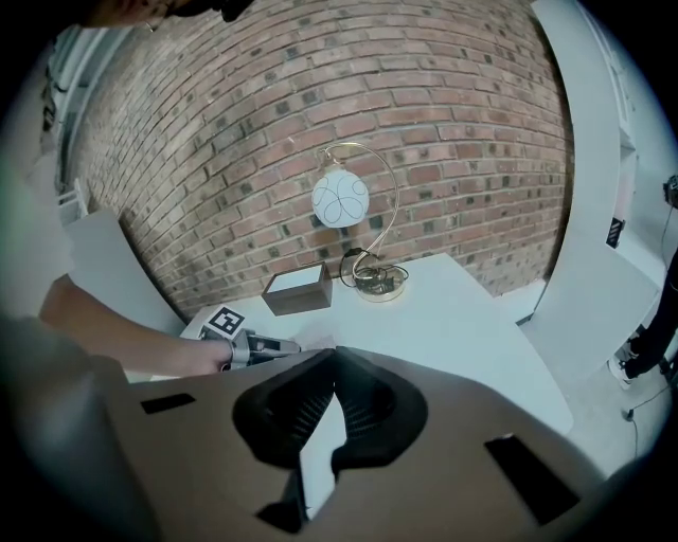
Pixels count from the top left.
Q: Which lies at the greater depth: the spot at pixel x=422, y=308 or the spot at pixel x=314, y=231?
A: the spot at pixel x=314, y=231
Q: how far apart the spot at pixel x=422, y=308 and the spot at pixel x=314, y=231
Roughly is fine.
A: Roughly 40 centimeters in a straight line.
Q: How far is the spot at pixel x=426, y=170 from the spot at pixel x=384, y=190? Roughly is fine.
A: Approximately 15 centimeters.
